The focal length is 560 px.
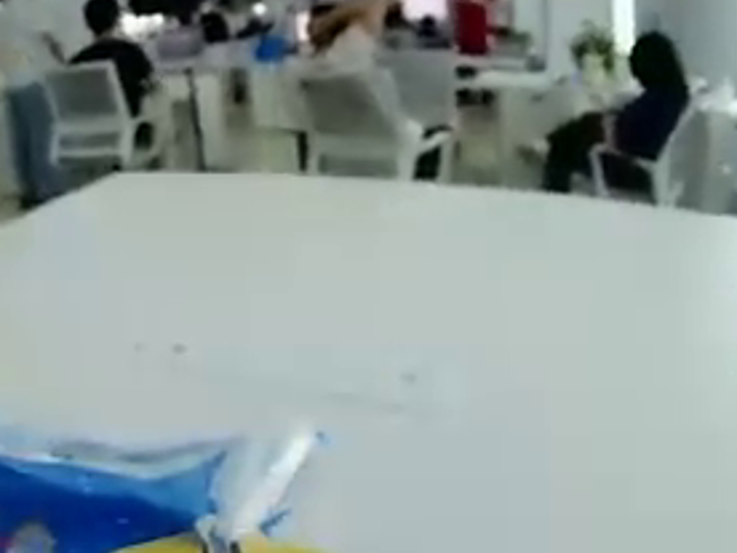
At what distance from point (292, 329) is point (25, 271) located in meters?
0.381

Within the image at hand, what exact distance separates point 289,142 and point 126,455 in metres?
4.575

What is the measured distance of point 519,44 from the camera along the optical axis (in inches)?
207.59

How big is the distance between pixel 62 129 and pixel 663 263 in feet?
9.037

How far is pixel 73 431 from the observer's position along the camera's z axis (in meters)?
0.350

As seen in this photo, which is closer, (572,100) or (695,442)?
(695,442)

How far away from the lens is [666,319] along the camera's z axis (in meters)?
0.517

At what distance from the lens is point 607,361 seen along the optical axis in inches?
17.73

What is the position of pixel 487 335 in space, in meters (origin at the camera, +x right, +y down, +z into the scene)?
(0.105, 0.050, 0.489)

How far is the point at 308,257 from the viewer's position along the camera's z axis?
646 millimetres

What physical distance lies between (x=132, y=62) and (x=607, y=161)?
7.296 ft

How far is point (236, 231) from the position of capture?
28.83 inches

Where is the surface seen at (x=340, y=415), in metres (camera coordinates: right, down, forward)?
(-0.017, 0.096, 0.385)

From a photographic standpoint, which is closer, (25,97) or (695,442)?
(695,442)

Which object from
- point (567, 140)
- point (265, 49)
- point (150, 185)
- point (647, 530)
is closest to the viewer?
point (647, 530)

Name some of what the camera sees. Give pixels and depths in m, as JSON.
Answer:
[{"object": "white table", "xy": [636, 436], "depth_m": 0.362}, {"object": "blue packet", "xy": [36, 530], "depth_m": 0.125}]

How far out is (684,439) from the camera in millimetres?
354

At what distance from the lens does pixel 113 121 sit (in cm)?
244.6
